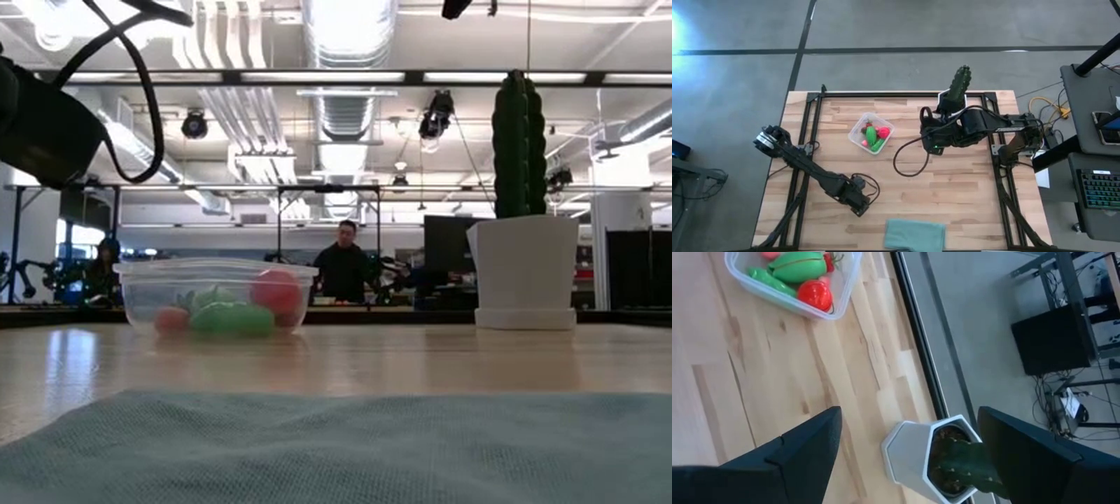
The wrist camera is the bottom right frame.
[request] How far do the arm's fingertips sit from the white hexagonal pot at pixel (910, 455) (cm)?
[reply] 27.8 cm.
